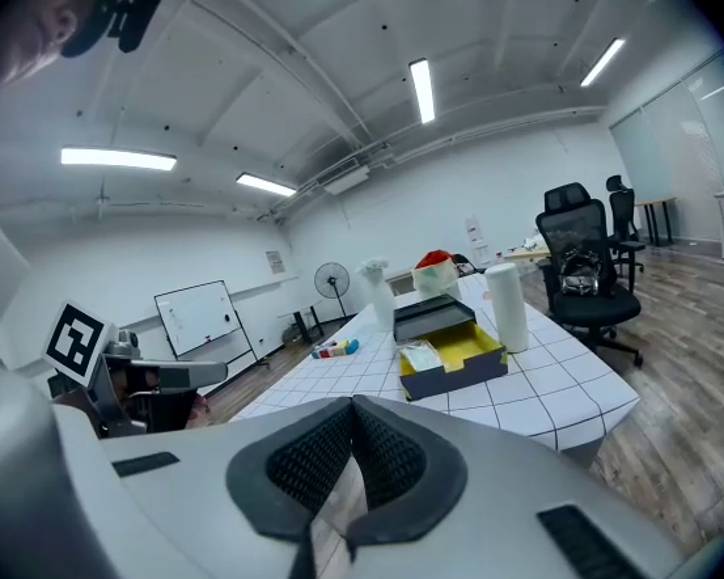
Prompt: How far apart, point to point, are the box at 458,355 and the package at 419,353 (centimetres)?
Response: Roughly 9.1 centimetres

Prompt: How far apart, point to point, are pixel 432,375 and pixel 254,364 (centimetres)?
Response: Roughly 375.8 centimetres

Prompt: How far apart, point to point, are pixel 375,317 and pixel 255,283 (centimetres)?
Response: Roughly 356.2 centimetres

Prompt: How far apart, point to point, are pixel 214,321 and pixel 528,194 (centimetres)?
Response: Roughly 588.5 centimetres

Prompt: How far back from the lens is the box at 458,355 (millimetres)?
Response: Roughly 406 millimetres

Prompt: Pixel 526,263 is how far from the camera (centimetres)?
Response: Roughly 318.1 centimetres

